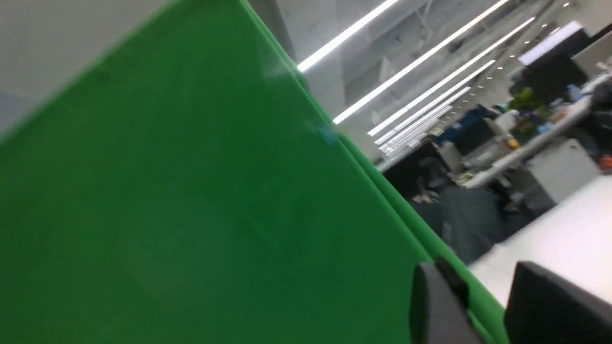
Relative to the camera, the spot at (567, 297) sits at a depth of 3.8 in.
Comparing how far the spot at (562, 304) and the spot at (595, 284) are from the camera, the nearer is the spot at (562, 304).
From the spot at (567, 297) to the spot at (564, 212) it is 51.0 in.
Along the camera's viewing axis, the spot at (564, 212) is 47.7 in out.
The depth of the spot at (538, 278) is 4.2 in.
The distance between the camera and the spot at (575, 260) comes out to 35.0 in.
